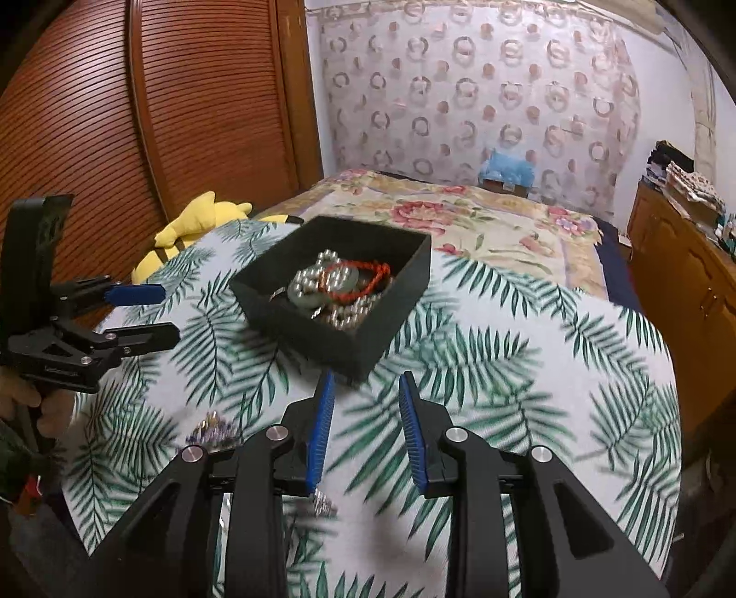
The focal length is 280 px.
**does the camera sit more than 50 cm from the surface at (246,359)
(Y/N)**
N.

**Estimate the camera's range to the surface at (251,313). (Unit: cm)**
About 22.9 cm.

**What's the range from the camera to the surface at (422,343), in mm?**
About 223 mm.

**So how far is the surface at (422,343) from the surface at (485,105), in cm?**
About 195.4 cm.

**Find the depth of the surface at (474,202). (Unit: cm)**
About 112.5 cm.

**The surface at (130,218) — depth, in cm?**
About 67.6 cm.

